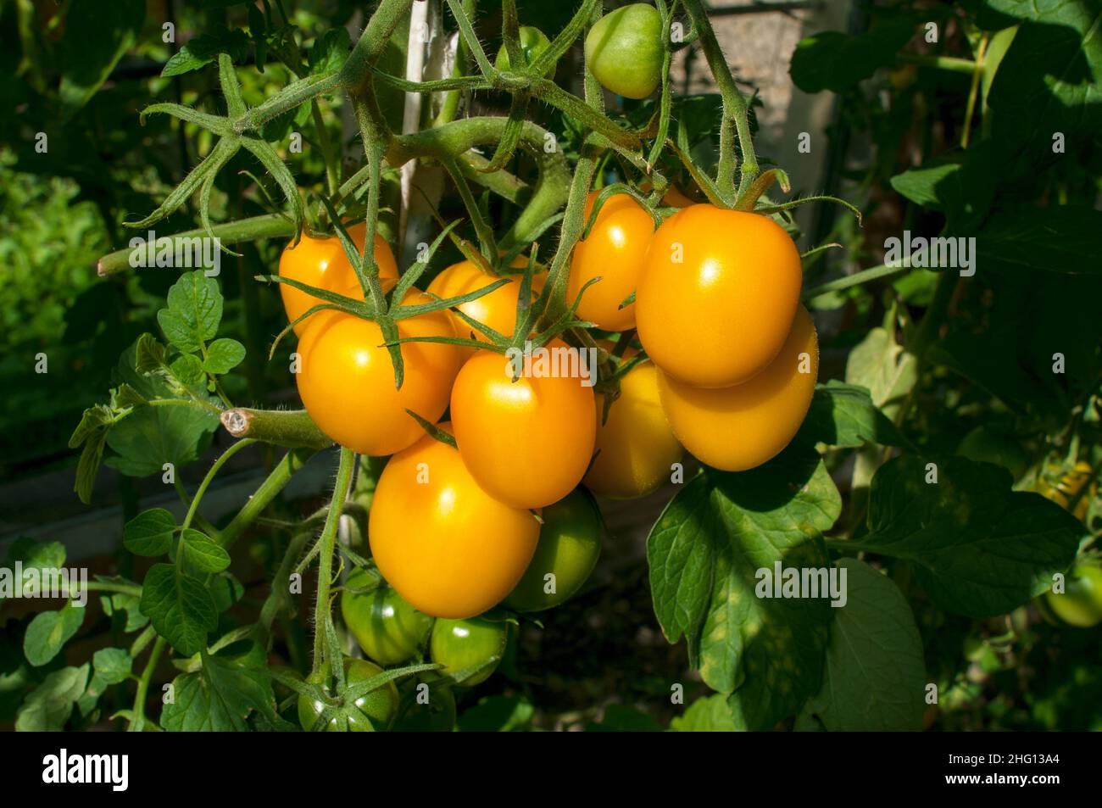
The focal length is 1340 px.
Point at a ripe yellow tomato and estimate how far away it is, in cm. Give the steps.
Pixel: (445, 535)
Endpoints: (388, 462), (498, 601)
Span in pixels = √((498 − 388)² + (601 − 462)²) = 177 px
Physical span ≈ 5.5 cm
Distance from the camera = focal length × physical span ÷ span in pixels = 1340 × 5.5 ÷ 177 = 41.6 cm
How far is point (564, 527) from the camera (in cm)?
45.0
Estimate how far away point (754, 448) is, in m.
0.403
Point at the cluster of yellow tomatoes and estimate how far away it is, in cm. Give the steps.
Pixel: (553, 420)
Endpoints: (337, 443), (800, 305)
Span in pixels = √((800 − 337)² + (443 − 305)²) = 483 px
Physical span ≈ 14.3 cm
Distance from the camera = focal length × physical span ÷ span in pixels = 1340 × 14.3 ÷ 483 = 39.7 cm
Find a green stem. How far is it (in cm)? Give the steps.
Pixel: (327, 554)
Endpoints: (314, 671), (345, 448)
Span in pixels = √((345 − 314)² + (671 − 448)²) = 225 px
Physical span ≈ 7.2 cm
Distance from the camera = focal length × physical span ÷ span in pixels = 1340 × 7.2 ÷ 225 = 42.9 cm
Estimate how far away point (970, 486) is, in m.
0.517
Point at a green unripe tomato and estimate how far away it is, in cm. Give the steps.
Pixel: (561, 554)
Endpoints: (530, 610), (592, 495)
Span in pixels = √((592 − 530)² + (610 − 495)²) = 131 px
Physical span ≈ 4.4 cm
Distance from the camera = focal length × physical span ÷ span in pixels = 1340 × 4.4 ÷ 131 = 45.0 cm
